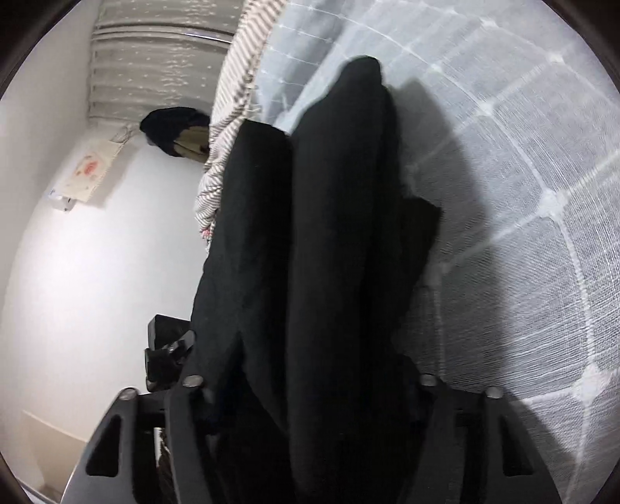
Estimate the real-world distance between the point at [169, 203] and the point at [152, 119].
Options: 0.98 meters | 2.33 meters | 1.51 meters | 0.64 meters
0.98 meters

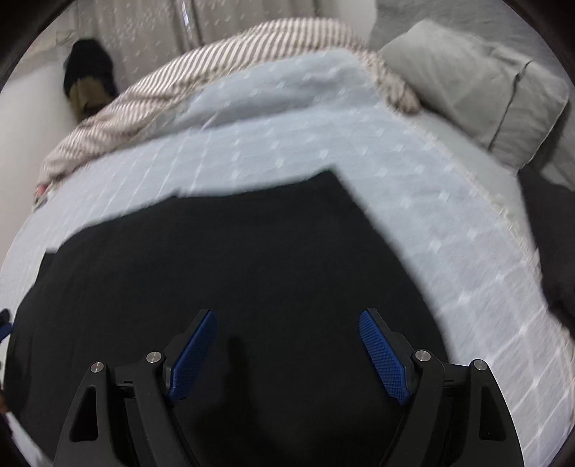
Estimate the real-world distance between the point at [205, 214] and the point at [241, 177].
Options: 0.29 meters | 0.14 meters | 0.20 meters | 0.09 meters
0.09 meters

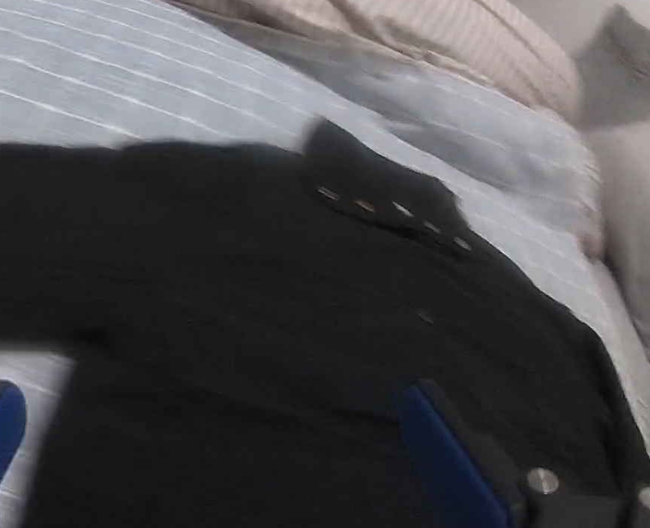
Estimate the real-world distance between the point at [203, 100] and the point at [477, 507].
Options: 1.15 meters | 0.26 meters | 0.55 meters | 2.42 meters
0.55 meters

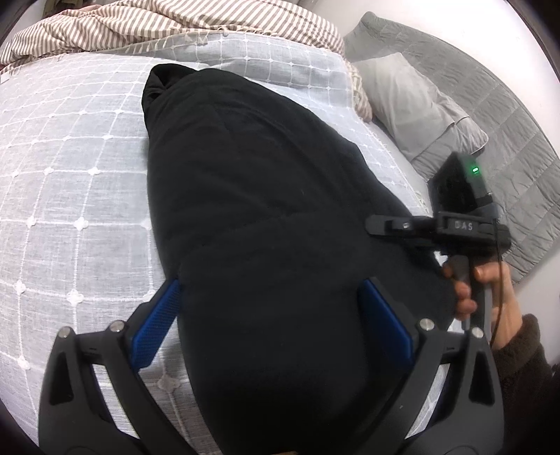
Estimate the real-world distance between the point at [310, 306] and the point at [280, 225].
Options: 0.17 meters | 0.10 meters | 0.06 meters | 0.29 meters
0.06 meters

